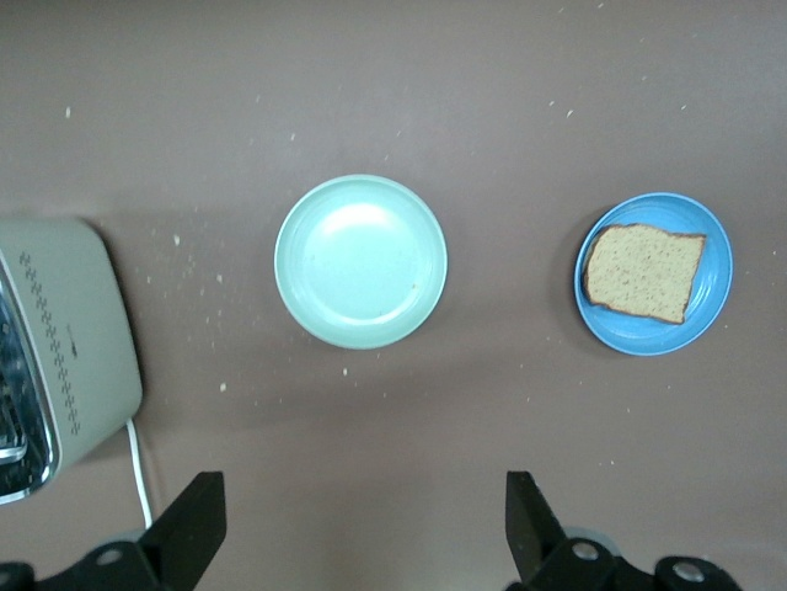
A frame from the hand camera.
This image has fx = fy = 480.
**Question:** the mint-green plate at (362, 261) broader than 50 centimeters
(Y/N)
**Answer:** N

**Question:** depth from camera for the blue plate at (712, 313)
Use cm.
**Answer:** 58.1 centimeters

**Question:** Which of these two is further from the camera: the toaster, the mint-green plate at (362, 261)?
**Answer:** The mint-green plate

